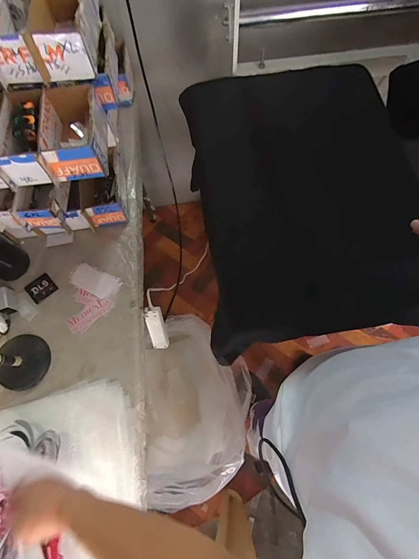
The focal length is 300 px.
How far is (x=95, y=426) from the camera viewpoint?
0.58 metres

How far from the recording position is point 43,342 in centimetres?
64.1

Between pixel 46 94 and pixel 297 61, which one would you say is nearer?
pixel 46 94

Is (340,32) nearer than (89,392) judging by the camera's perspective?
No

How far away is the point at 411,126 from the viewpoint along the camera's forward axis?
0.67 m

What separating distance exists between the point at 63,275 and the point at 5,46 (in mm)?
428

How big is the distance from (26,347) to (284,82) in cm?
84.0

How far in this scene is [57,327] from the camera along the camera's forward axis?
2.140ft

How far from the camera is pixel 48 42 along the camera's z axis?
1.638 feet

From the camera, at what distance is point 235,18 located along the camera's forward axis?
0.65 m

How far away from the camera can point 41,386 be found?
61.2 centimetres

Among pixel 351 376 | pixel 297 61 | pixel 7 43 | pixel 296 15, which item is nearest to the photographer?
pixel 351 376

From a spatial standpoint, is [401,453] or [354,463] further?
[354,463]

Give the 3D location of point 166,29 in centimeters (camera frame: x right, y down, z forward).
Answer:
(-12.5, -72.1, 85.9)

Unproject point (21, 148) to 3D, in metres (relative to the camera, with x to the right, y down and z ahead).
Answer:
(-0.364, -0.253, 0.576)

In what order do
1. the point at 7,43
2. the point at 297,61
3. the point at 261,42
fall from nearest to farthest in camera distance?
the point at 7,43 → the point at 261,42 → the point at 297,61

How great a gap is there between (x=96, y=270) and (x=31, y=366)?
0.783 feet

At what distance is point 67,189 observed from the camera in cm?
64.9

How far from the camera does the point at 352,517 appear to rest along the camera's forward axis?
180mm

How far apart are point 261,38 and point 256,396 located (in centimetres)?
122.7

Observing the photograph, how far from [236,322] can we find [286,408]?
167mm

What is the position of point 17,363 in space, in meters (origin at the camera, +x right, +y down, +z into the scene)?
(-0.388, 0.171, 0.603)

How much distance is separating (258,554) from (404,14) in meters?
1.76
